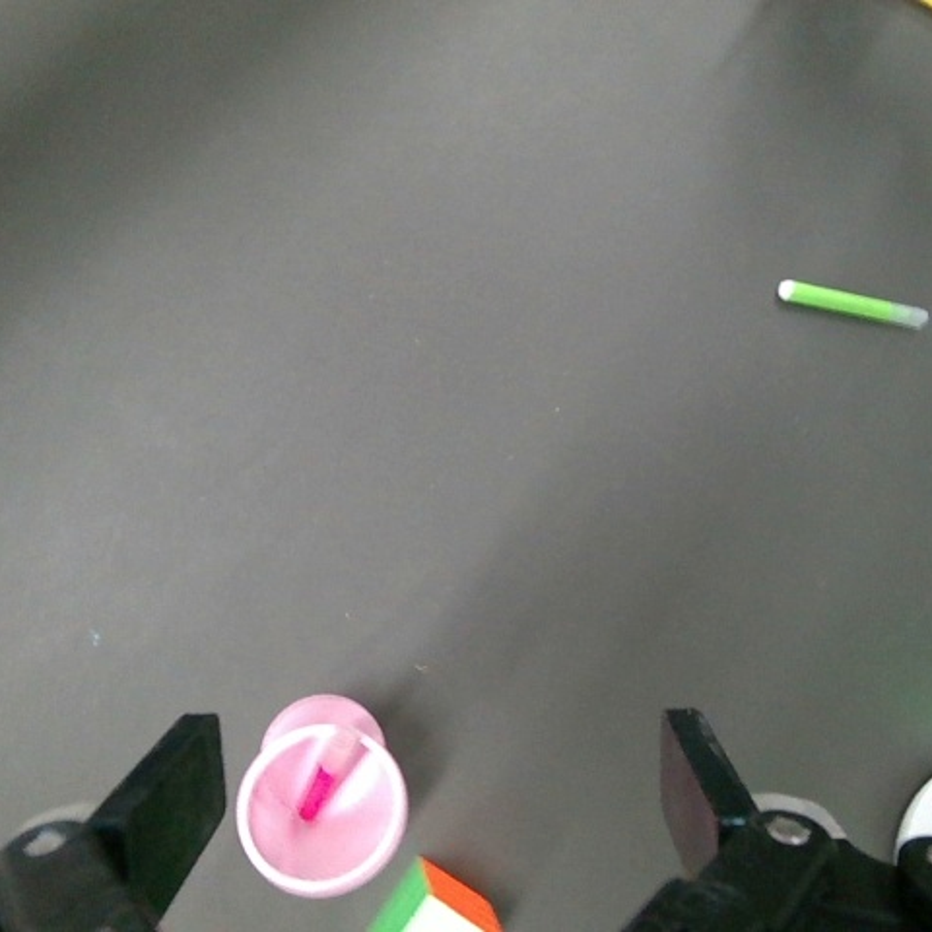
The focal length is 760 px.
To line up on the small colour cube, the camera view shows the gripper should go down.
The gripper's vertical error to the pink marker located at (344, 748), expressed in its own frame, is 12 cm down.
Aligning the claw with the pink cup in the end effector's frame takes 8 cm left and 18 cm down.
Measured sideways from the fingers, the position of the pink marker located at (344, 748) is 8 cm left.
